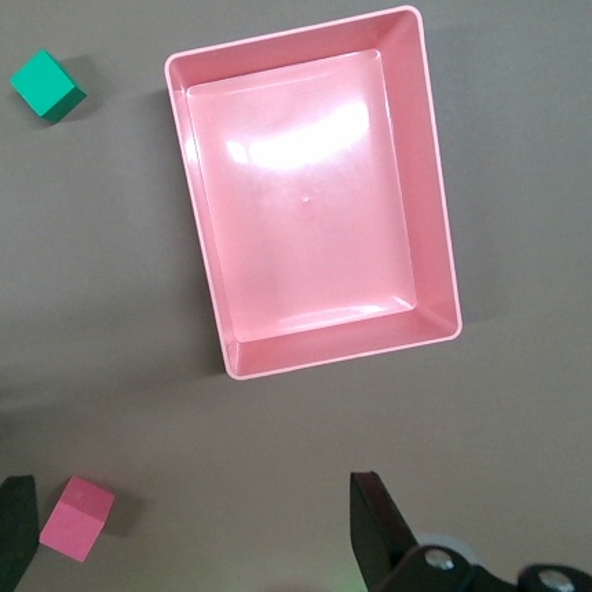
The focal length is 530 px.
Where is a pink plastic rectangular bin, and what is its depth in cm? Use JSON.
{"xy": [306, 130], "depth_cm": 59.1}
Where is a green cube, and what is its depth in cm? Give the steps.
Pixel: (40, 81)
Edge pixels: (28, 104), (65, 71)
Apparent span = √((65 - 28)² + (104 - 71)²) = 50 px
Real span ≈ 5.1 cm
Distance = focal length · real span / apparent span = 530 · 5.1 / 50 = 54.1 cm
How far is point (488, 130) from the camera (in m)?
0.59
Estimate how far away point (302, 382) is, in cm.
64.4
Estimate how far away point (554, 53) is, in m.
0.58
